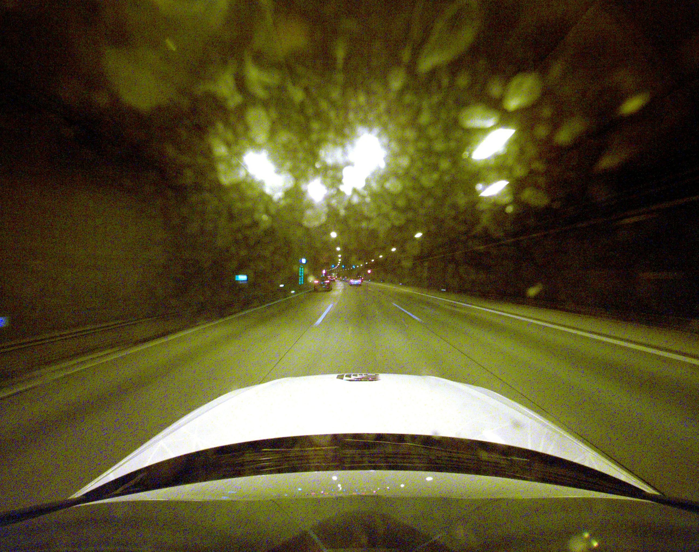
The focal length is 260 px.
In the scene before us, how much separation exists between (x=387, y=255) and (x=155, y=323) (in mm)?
34638

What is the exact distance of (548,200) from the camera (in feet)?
38.0

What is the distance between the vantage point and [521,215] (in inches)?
541

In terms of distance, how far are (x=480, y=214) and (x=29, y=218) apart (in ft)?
53.6

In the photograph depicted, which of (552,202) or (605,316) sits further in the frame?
(552,202)

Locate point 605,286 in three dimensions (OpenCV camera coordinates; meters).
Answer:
(9.65, 0.45, 10.07)

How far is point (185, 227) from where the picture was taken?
390 inches

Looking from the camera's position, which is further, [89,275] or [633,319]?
[633,319]

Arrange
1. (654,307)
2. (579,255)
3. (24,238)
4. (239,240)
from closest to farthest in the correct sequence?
(24,238)
(654,307)
(579,255)
(239,240)

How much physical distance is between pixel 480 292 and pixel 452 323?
1321cm

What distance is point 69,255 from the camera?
233 inches

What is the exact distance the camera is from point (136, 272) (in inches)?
303

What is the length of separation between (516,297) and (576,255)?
182 inches

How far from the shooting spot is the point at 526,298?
47.6 feet

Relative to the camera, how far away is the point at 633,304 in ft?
29.7

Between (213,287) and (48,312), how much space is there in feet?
21.0

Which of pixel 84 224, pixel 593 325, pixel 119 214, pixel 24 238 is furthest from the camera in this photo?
pixel 593 325

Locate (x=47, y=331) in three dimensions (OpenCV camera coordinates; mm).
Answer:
(-6463, 1178, 5513)

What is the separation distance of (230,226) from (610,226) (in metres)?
16.5

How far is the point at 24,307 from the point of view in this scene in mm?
5133

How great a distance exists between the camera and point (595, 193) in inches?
417

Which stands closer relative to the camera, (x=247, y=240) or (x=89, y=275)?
(x=89, y=275)

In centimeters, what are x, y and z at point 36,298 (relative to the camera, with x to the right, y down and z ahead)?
(-644, 48, 530)
